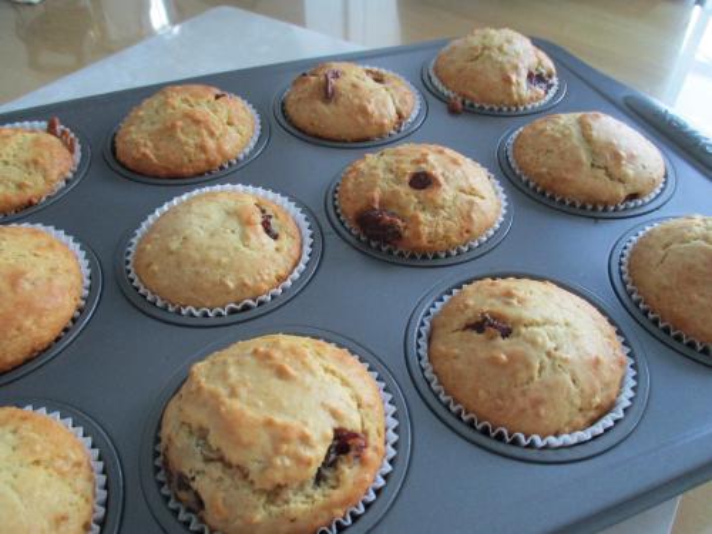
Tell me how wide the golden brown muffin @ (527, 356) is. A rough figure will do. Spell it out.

Sixty-four millimetres.

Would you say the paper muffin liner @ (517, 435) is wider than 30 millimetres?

Yes.

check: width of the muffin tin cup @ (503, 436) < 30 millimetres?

No.

